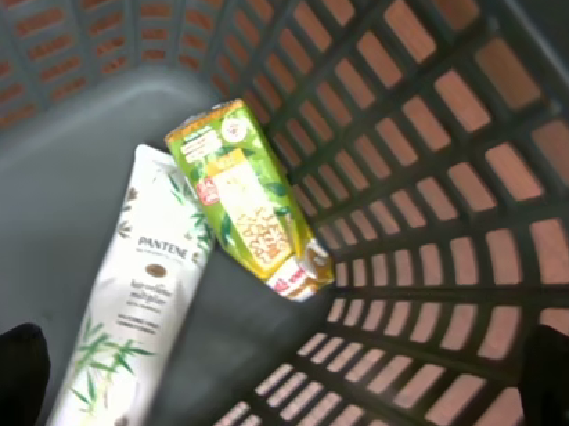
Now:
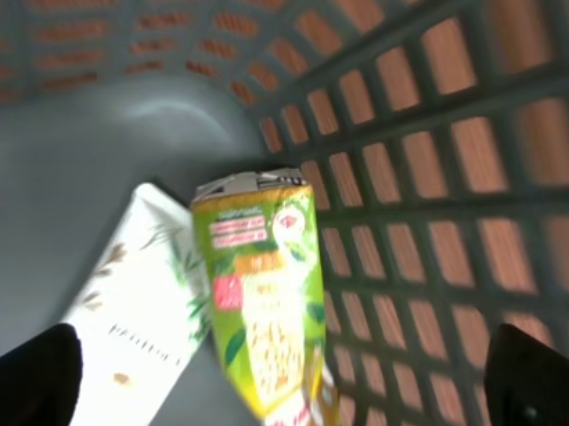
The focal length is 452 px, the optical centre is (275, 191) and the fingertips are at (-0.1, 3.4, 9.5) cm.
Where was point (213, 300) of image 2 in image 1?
[200, 198]
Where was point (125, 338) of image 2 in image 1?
[151, 245]
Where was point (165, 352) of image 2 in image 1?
[182, 248]
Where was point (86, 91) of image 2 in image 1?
[82, 95]
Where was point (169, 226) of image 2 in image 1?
[166, 170]
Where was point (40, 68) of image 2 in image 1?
[44, 82]
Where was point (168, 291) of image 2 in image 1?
[174, 209]
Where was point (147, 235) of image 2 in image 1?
[150, 177]
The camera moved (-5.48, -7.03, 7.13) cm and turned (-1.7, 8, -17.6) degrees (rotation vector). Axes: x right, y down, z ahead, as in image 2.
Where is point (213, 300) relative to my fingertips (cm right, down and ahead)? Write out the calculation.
Same point in image 1: (200, 198)
Lens distortion: small
With the camera's turn undone = (200, 198) rotated by (1.7, -8, 17.6) degrees = (138, 151)
Disparity in y = 151 - 300 = -149 px
Pixels from centre = 151 - 191 = -40 px
Depth = (focal length · move down - pixels from centre · move ahead) / disparity = (452 · (-7.03) - (-40) · 7.13) / (-149) = (-3177.56 - (-285.2)) / (-149) = -2892.36 / (-149) = 19.4 cm
Right of the camera = (x - centre x) · depth / focal length = (213 - 275) · 19.4 / 452 = -2.7 cm
Down from the camera = (y - centre y) · depth / focal length = (300 - 191) · 19.4 / 452 = 4.7 cm
Offset = (right, down, depth) - fingertips = (-2.7, 4.7, 19.4) - (-0.1, 3.4, 9.5) = (-2.6, 1.3, 9.9) cm
Is that point where the fingertips would close? no
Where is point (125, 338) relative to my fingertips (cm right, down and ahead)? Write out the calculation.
Same point in image 1: (151, 245)
Lens distortion: small
With the camera's turn undone = (151, 245) rotated by (1.7, -8, 17.6) degrees = (72, 182)
Disparity in y = 182 - 338 = -156 px
Pixels from centre = 182 - 191 = -9 px
Depth = (focal length · move down - pixels from centre · move ahead) / disparity = (452 · (-7.03) - (-9) · 7.13) / (-156) = (-3177.56 - (-64.17)) / (-156) = -3113.39 / (-156) = 20.0 cm
Right of the camera = (x - centre x) · depth / focal length = (125 - 275) · 20.0 / 452 = -6.6 cm
Down from the camera = (y - centre y) · depth / focal length = (338 - 191) · 20.0 / 452 = 6.5 cm
Offset = (right, down, depth) - fingertips = (-6.6, 6.5, 20.0) - (-0.1, 3.4, 9.5) = (-6.5, 3.1, 10.5) cm
Is that point where the fingertips would close? no
